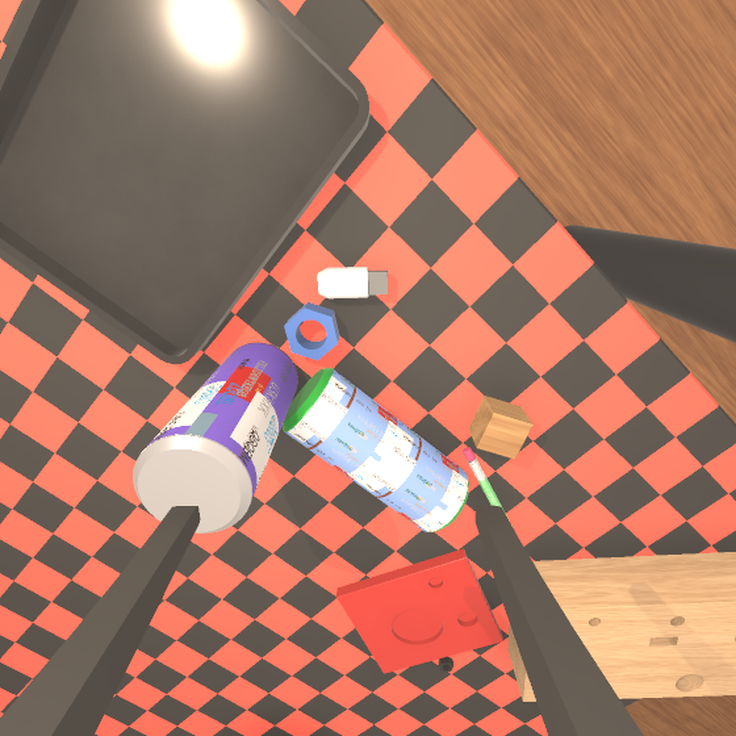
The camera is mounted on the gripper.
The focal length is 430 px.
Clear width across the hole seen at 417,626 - 48mm
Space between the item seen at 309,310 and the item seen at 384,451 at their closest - 6mm
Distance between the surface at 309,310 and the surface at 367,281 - 42mm
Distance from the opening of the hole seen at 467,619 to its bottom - 5mm
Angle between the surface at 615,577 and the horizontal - 90 degrees
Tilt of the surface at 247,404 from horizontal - 90 degrees
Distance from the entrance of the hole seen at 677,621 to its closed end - 6mm
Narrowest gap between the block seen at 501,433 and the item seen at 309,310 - 114mm
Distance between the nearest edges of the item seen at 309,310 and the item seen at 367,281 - 9mm
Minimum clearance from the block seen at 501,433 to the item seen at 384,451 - 21mm
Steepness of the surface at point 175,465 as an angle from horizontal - 0 degrees
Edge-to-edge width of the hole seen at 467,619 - 18mm
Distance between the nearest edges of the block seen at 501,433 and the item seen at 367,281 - 105mm
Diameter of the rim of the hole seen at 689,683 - 22mm
